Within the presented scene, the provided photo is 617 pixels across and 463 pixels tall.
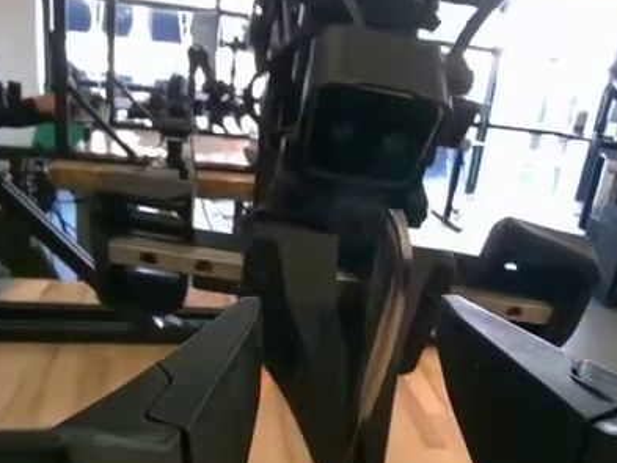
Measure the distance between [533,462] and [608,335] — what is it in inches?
123.22

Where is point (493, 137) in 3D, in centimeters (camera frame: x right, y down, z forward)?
(166.9, -84.7, 462.3)

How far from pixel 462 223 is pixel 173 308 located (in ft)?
14.55

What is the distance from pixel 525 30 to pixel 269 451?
471.8 cm

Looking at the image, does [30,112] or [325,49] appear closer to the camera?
[325,49]

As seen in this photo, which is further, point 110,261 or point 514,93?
point 514,93

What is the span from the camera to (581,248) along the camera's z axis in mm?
185

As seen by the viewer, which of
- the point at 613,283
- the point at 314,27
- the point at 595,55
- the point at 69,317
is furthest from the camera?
the point at 595,55

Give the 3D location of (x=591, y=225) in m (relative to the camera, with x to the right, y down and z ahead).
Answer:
(1.826, -0.040, 3.294)

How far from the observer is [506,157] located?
15.198 ft

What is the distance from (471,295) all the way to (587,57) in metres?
4.93

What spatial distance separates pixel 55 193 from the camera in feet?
5.22

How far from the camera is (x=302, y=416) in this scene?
15.1cm

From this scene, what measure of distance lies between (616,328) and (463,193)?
2187 mm

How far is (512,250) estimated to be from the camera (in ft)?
0.63

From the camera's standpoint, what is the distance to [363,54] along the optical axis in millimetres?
172

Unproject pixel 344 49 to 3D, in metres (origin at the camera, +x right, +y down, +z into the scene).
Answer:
(0.012, -0.060, 0.171)

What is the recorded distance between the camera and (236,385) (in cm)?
8.0

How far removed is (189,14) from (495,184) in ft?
9.78

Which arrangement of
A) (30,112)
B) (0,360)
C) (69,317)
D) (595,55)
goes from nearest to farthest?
(0,360) → (69,317) → (30,112) → (595,55)

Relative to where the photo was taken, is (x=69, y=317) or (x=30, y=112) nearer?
(x=69, y=317)

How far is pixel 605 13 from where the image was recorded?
4195 millimetres

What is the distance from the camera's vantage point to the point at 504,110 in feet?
14.91
